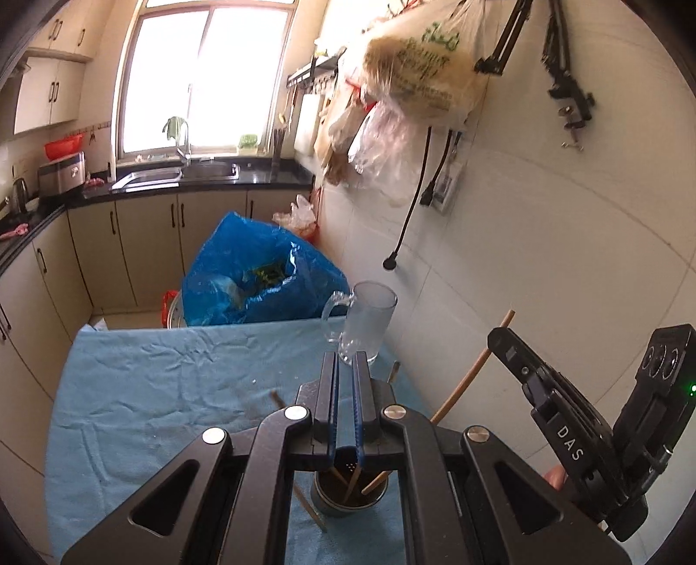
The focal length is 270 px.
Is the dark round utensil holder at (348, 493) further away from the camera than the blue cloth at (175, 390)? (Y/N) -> N.
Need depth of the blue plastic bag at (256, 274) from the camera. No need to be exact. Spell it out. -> Eighty centimetres.
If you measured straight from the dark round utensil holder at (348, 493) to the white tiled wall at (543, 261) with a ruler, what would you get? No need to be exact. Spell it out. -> Forty-three centimetres.
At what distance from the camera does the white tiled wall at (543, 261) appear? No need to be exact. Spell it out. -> Thirty-four centimetres.
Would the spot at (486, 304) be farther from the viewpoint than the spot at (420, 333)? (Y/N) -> N.
